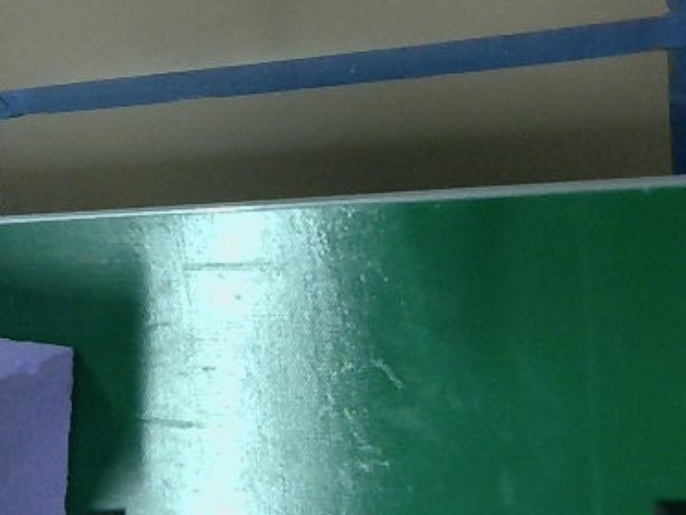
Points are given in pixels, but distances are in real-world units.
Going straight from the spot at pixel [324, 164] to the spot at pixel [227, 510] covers 11.4 cm.
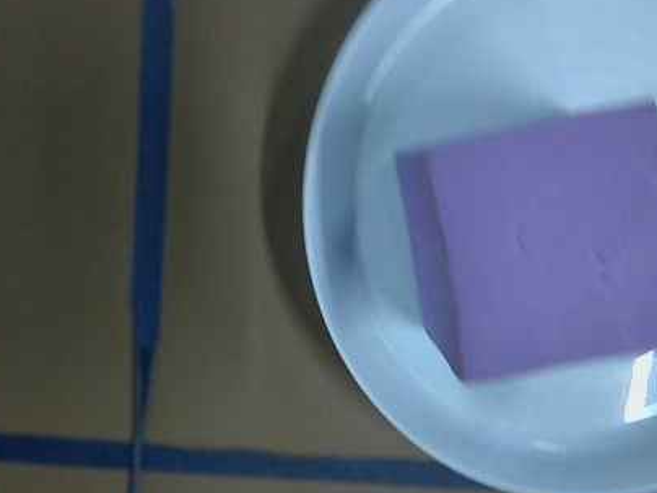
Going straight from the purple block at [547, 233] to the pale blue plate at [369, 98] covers 8.1 cm.
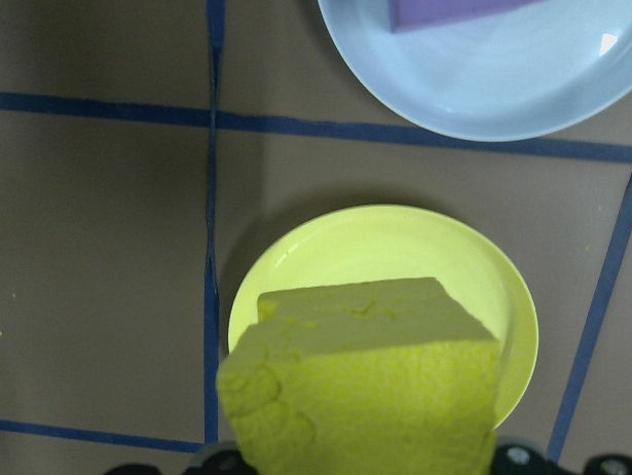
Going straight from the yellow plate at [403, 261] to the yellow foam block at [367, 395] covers 19.4 cm.
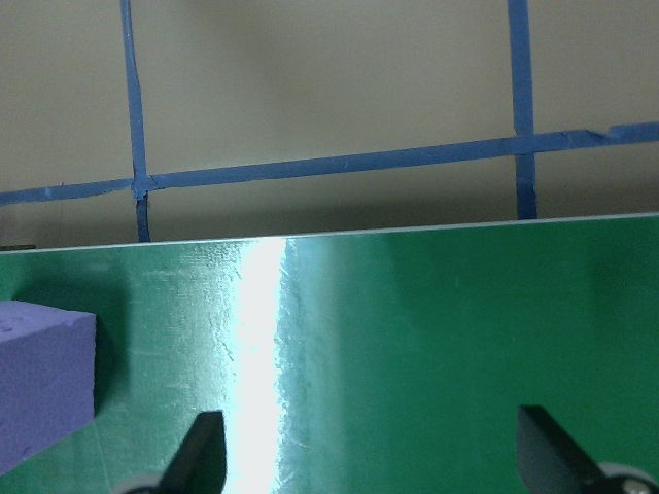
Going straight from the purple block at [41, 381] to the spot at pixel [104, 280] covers 5.7 cm.
